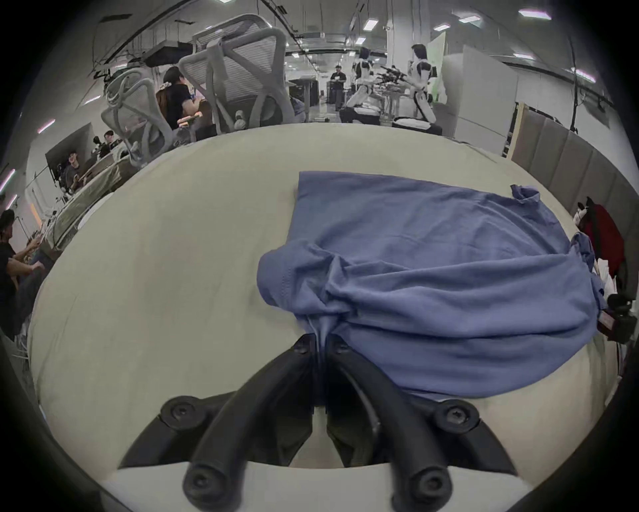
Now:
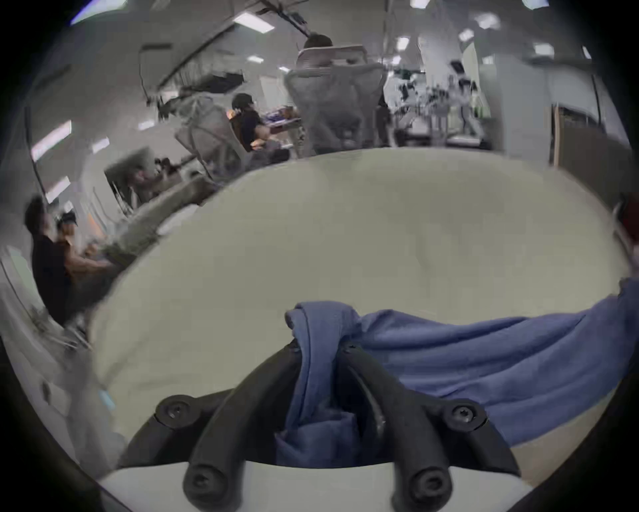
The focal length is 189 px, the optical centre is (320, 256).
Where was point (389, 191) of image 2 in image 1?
[264, 175]
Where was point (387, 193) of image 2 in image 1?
[260, 177]
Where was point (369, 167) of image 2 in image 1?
[271, 144]
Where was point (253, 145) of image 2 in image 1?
[179, 122]
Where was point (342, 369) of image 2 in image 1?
on the gripper
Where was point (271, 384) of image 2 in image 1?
on the gripper
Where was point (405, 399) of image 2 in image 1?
on the gripper
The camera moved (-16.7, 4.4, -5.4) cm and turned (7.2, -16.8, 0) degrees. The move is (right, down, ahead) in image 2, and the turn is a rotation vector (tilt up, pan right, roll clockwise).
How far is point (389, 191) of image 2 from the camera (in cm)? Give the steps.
In image 1: (264, 175)
Lens distortion: too large to triangulate
Depth ~ 41.2 cm
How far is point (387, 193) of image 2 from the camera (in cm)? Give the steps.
In image 1: (260, 177)
Lens distortion: too large to triangulate
Depth ~ 41.0 cm
